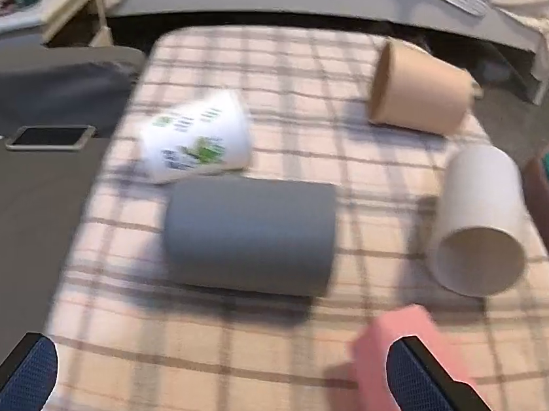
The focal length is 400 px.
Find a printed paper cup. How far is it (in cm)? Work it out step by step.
Position in the image: (199, 142)
Opposite edges: (136, 146), (249, 127)
Size in pixels = √((249 − 136)² + (146 − 127)²) = 115 px
Actual size ≈ 8.6 cm
Depth = focal length × actual size / size in pixels = 400 × 8.6 / 115 = 29.9 cm
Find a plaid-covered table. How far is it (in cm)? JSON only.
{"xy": [235, 364], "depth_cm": 23.2}
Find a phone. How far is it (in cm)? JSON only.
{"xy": [49, 136], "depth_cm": 70.3}
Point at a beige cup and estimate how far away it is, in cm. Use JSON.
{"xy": [421, 90], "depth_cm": 32.2}
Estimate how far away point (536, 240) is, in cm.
27.8
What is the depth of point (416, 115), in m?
0.341
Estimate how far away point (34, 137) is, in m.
0.704
